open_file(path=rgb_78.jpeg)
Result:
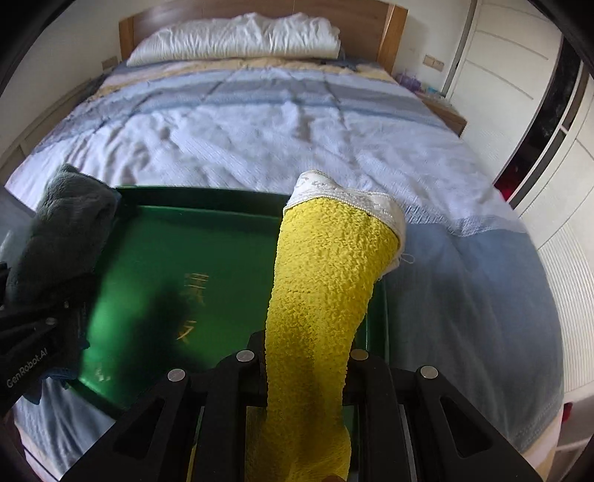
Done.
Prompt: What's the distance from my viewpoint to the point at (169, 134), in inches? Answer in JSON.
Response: {"estimate_in": 12.6}

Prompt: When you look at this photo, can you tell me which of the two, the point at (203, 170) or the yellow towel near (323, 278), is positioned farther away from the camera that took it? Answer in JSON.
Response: {"estimate": "point at (203, 170)"}

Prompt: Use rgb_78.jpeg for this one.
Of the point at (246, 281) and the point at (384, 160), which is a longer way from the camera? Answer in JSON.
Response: {"estimate": "point at (384, 160)"}

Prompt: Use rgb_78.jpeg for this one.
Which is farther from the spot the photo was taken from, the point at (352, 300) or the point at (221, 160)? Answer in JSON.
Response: {"estimate": "point at (221, 160)"}

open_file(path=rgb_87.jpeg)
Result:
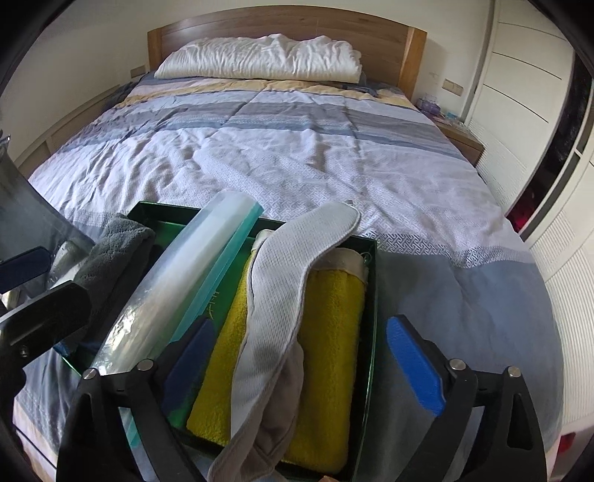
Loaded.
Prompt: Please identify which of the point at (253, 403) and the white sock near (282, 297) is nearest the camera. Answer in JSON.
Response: {"estimate": "point at (253, 403)"}

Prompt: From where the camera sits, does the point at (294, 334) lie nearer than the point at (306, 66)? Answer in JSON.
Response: {"estimate": true}

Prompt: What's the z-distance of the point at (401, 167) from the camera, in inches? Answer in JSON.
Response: {"estimate_in": 15.0}

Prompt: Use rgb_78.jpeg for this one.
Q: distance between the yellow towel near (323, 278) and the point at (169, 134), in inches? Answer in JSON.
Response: {"estimate_in": 15.8}

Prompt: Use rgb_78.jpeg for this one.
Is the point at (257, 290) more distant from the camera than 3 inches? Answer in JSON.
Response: {"estimate": true}

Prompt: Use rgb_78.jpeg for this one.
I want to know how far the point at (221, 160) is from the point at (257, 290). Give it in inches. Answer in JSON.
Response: {"estimate_in": 7.2}

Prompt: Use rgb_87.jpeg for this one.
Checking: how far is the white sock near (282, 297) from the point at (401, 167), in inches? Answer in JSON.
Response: {"estimate_in": 14.3}

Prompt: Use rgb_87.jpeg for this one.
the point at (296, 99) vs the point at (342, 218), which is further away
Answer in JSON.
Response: {"estimate": "point at (296, 99)"}

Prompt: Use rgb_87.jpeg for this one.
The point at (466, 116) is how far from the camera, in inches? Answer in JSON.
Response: {"estimate_in": 42.9}

